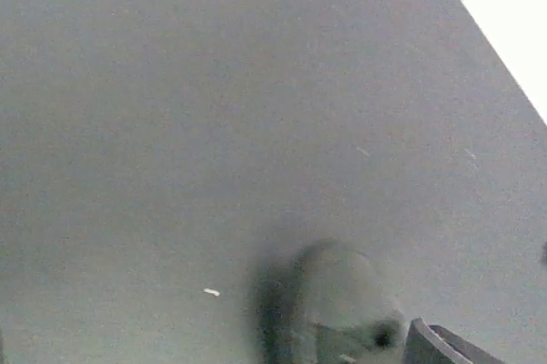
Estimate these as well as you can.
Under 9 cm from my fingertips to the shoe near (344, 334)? no
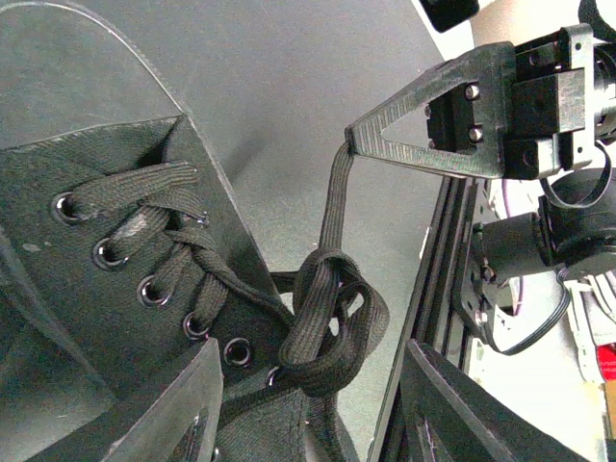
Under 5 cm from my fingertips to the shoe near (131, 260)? no
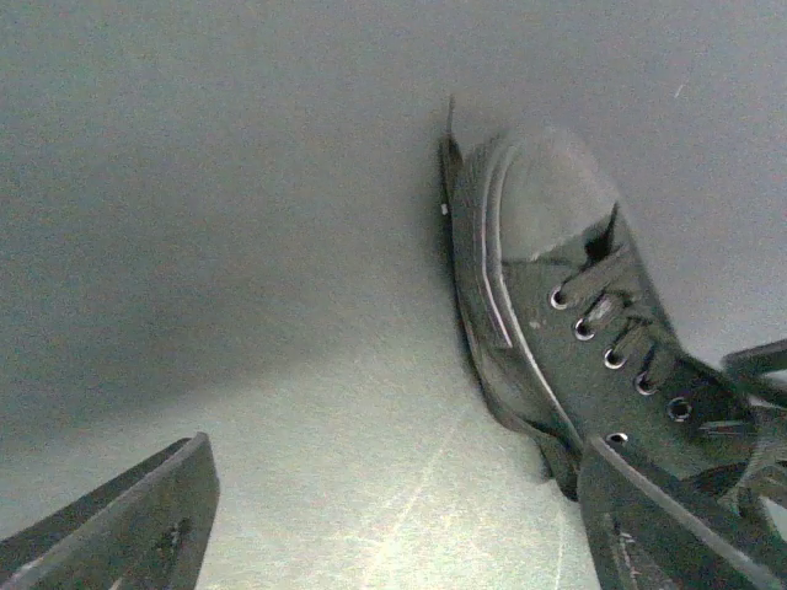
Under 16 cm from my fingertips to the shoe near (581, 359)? yes
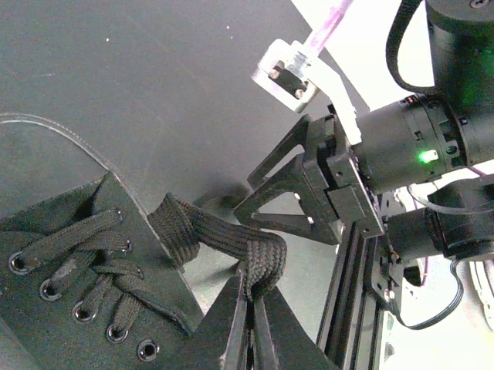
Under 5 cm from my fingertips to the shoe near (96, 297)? no
